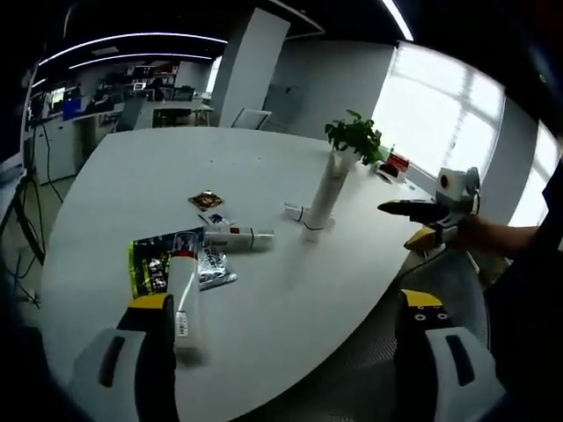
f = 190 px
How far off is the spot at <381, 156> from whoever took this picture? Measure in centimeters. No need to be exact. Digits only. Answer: 110
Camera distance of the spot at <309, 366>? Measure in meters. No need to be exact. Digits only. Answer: 0.17
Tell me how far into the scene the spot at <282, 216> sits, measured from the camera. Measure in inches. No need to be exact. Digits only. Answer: 17
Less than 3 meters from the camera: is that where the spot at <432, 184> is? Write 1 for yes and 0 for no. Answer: 1
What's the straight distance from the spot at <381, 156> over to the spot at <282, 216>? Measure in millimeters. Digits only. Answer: 1008
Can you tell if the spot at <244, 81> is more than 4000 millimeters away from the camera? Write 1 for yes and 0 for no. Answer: 0
